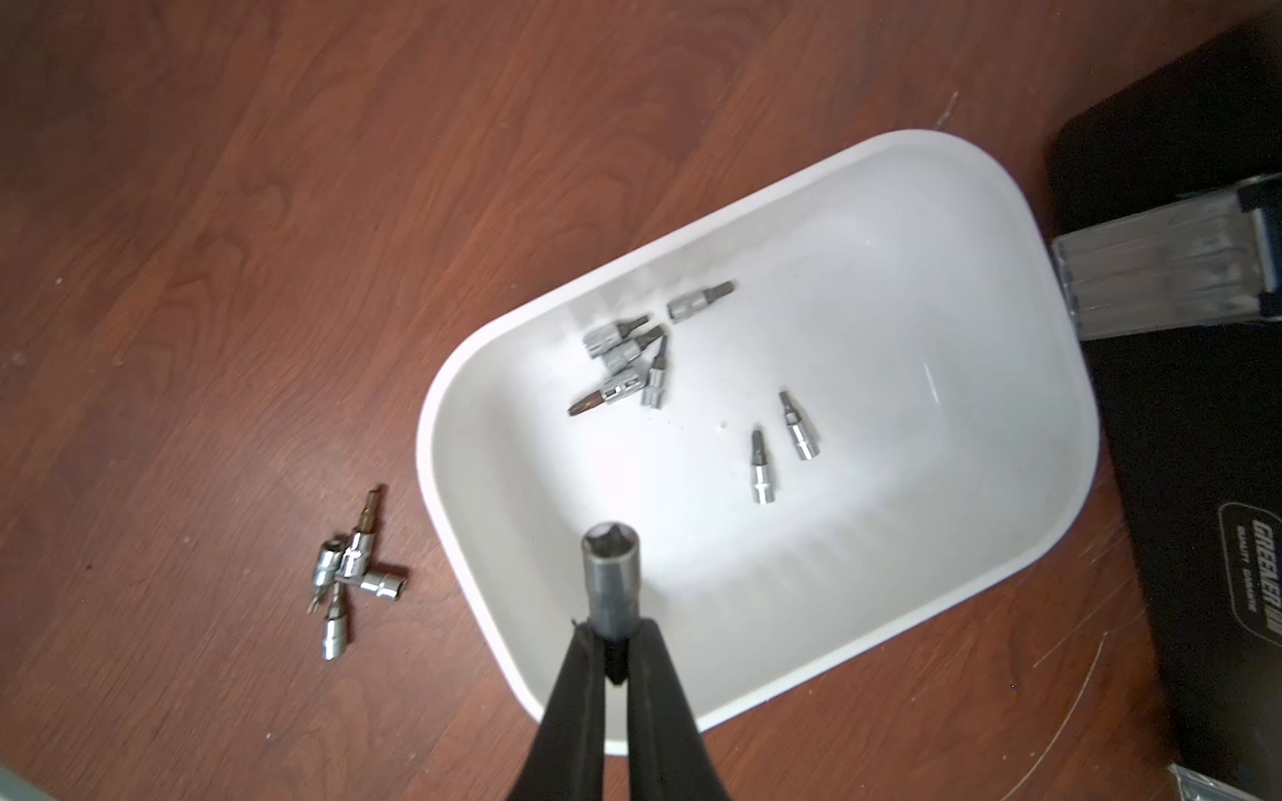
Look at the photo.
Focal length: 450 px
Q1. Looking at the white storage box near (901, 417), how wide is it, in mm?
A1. 167

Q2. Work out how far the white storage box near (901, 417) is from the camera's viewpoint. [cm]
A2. 23.6

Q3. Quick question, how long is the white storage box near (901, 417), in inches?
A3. 9.9

